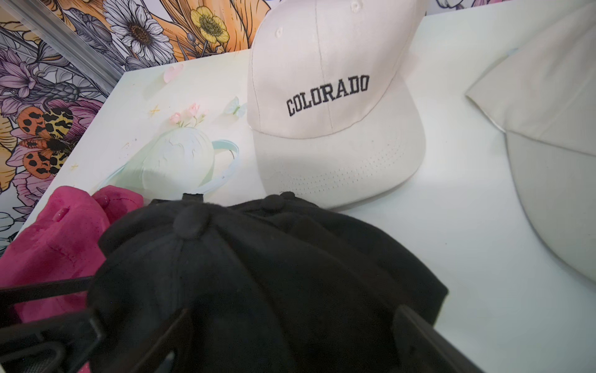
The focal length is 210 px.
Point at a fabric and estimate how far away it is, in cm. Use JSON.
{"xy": [323, 88], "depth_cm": 19.3}
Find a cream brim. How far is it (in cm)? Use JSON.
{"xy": [338, 168], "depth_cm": 21.1}
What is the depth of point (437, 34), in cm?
24.9
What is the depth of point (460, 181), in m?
0.179
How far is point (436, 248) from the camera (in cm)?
16.6
